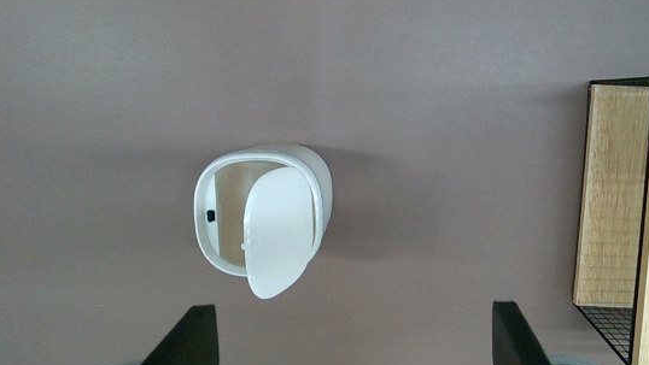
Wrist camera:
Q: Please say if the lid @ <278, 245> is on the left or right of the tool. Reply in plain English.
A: With respect to the fingers, the lid @ <278, 245> is located on the left.
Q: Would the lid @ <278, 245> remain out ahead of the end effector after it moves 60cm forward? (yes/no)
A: no
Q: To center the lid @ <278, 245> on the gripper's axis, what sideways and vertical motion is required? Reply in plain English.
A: The sideways and vertical offset from the gripper's axis to the lid @ <278, 245> is 9.5cm to the left and 7.9cm down.
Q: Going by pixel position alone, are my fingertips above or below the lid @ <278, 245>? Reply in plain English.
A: The fingertips appear below the lid @ <278, 245> in the image.
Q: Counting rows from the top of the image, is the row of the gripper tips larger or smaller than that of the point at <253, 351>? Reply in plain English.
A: The row number is smaller for the gripper tips.
